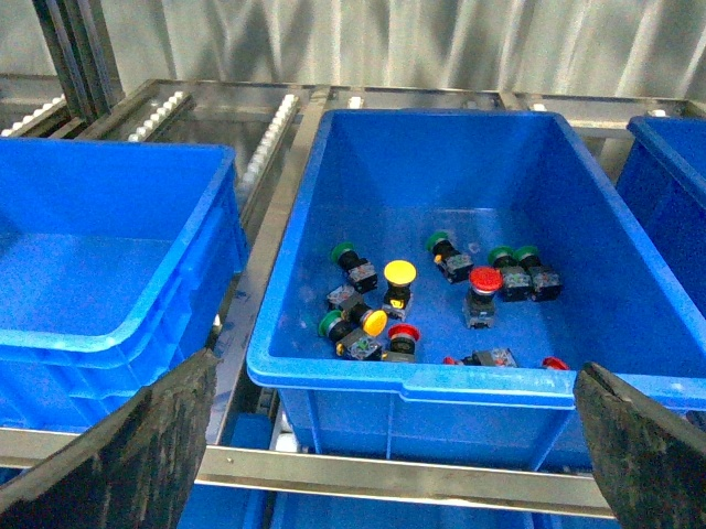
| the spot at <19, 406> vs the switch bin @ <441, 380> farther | The spot at <19, 406> |
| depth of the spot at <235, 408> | 438mm |
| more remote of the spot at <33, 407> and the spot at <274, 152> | The spot at <274, 152> |
